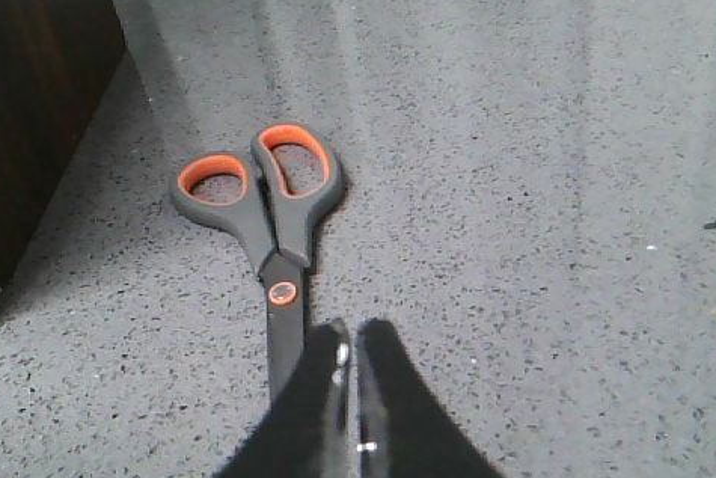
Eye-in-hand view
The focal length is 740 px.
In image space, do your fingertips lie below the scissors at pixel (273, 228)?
yes
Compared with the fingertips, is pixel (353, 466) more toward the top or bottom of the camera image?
bottom
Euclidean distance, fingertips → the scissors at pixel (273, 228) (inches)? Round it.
8
